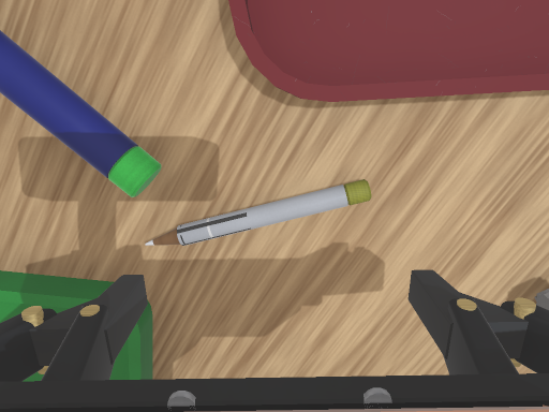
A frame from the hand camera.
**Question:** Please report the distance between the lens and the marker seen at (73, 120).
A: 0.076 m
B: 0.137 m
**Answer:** B

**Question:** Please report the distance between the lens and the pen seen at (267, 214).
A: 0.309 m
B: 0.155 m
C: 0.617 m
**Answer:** B

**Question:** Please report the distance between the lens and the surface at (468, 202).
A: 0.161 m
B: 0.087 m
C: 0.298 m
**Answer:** A

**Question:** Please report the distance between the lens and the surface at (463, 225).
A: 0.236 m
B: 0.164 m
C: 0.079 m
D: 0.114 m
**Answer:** B

